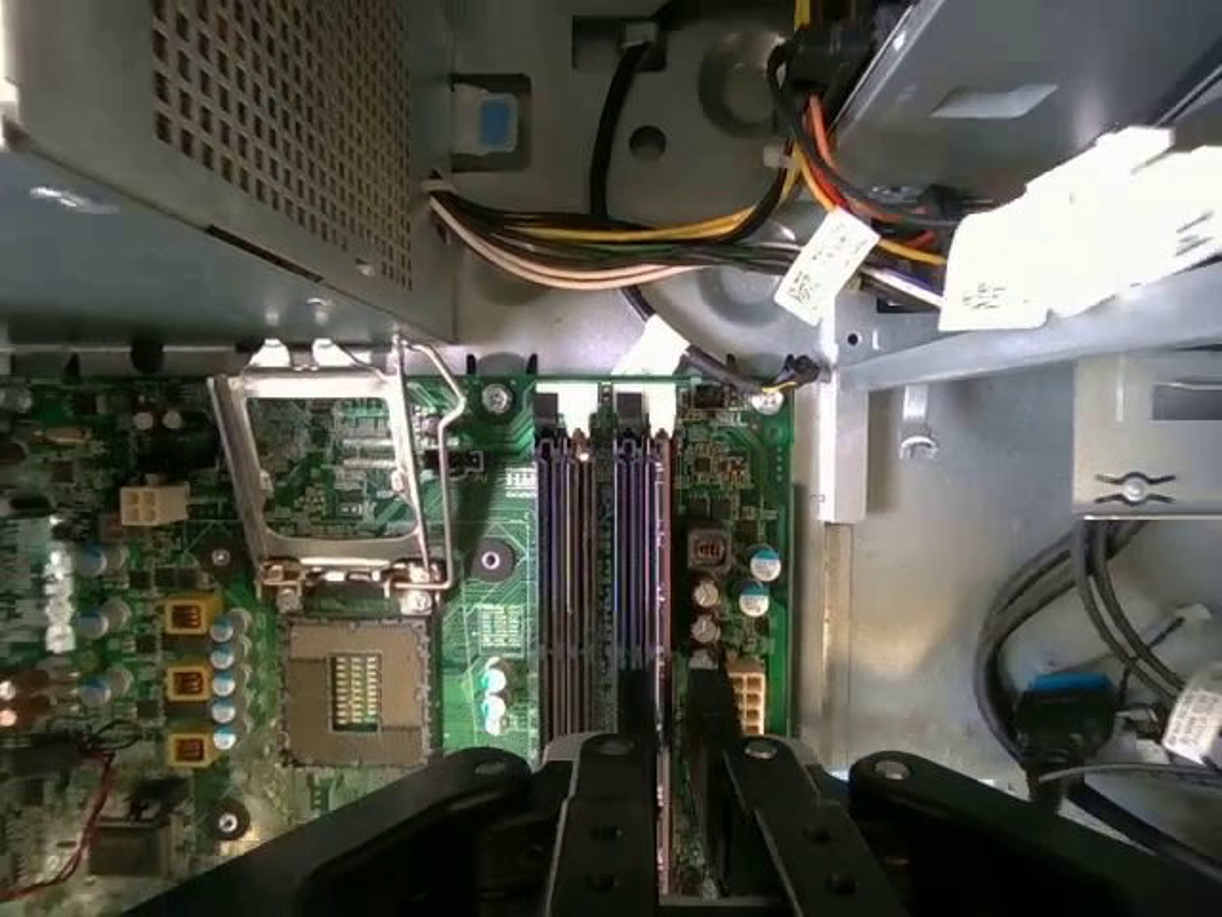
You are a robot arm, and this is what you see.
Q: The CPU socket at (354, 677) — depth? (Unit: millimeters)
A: Depth: 206 millimeters.
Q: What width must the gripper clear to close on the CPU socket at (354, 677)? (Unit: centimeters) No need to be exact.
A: Just about 4 centimeters.
